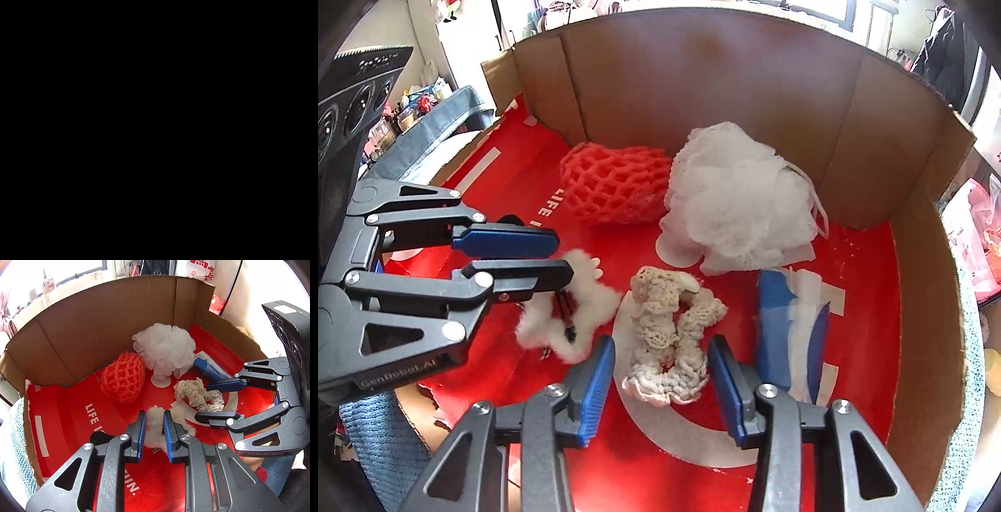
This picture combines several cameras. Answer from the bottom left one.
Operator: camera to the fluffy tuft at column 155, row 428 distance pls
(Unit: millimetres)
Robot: Close to 124 mm.
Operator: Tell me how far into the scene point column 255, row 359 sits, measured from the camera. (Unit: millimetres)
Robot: Its depth is about 159 mm.
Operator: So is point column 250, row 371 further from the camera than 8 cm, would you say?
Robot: Yes.
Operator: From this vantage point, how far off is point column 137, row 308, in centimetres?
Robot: It's roughly 15.0 cm from the lens.
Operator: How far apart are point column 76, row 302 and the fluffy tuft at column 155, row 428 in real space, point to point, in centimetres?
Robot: Roughly 17.4 cm in a straight line.
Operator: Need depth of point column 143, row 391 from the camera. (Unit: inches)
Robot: 6.9 in, roughly.
